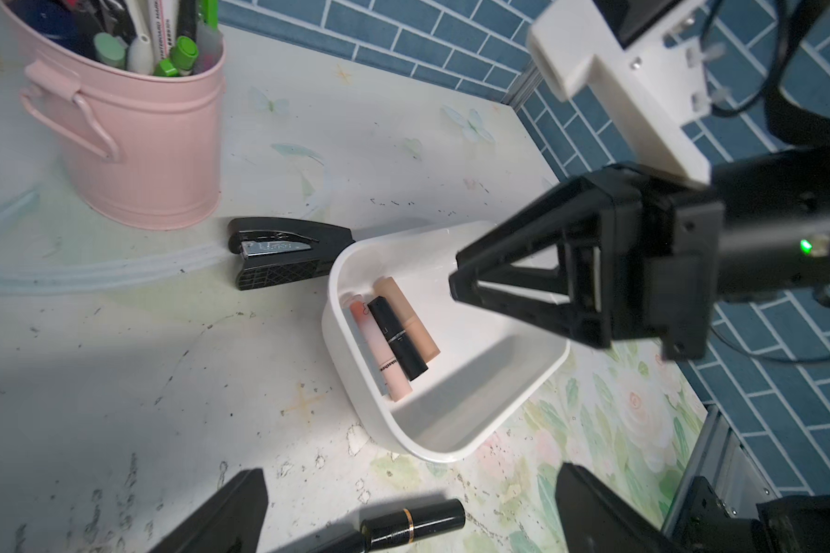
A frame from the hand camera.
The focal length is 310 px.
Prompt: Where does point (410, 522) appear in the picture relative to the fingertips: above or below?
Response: below

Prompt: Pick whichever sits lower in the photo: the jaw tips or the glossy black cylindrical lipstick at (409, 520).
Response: the glossy black cylindrical lipstick at (409, 520)

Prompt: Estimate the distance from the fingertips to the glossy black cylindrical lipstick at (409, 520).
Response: 163 millimeters

